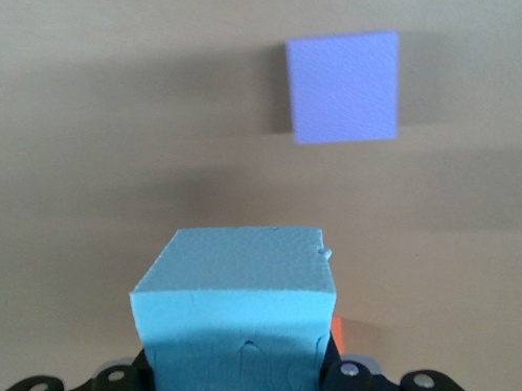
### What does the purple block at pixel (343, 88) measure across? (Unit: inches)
2.3in

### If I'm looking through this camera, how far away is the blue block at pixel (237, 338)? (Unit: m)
0.113m

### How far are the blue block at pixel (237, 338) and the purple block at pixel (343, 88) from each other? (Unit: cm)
15.1cm

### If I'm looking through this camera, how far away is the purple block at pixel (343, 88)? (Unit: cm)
22.0cm

